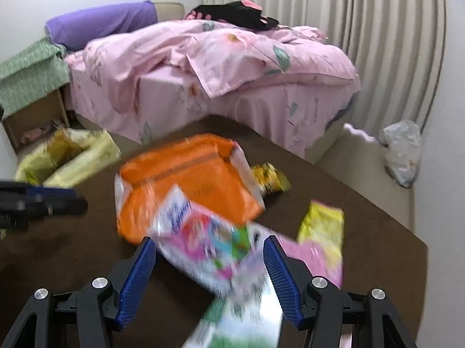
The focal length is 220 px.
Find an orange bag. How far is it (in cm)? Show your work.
Pixel: (209, 167)
Endpoints: (115, 198), (252, 174)
Apparent span = √((252 - 115)² + (198 - 174)²) = 139 px
Real span ≈ 14.7 cm
Distance = focal length · real span / apparent span = 220 · 14.7 / 139 = 23.3 cm
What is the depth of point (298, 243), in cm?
22.6
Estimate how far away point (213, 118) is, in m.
0.432
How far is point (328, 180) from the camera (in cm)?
32.0
